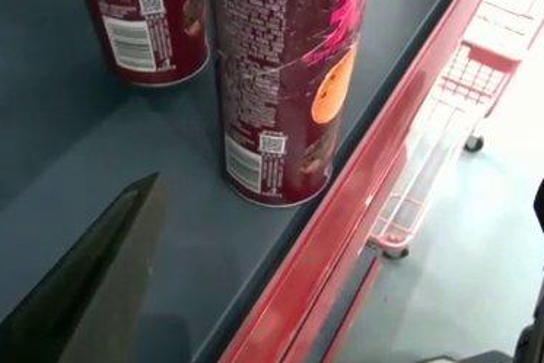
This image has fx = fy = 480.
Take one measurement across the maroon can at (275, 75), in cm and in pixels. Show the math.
Physical span ≈ 5.9 cm
Edges: (219, 75), (350, 75)
Apparent span = 350 - 219 = 131 px
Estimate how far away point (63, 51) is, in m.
0.318
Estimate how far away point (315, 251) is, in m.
0.272
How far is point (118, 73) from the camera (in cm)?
27.6
